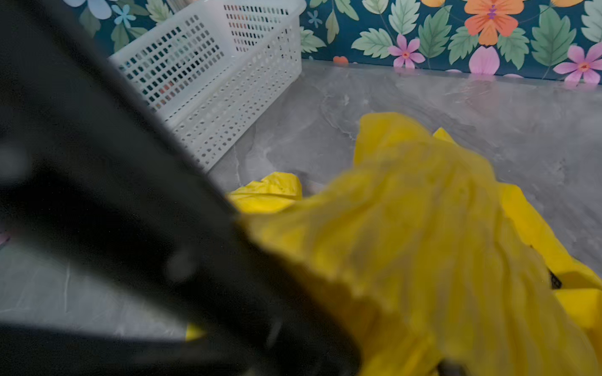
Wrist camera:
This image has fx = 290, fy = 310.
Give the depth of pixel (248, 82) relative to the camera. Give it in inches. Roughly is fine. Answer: around 16 in
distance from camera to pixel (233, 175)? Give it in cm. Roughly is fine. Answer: around 42 cm
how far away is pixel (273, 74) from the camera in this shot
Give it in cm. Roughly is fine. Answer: around 44 cm
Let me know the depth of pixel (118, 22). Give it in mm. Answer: around 588 mm
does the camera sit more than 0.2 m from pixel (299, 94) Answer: yes
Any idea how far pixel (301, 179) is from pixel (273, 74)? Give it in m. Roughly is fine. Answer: around 0.18 m
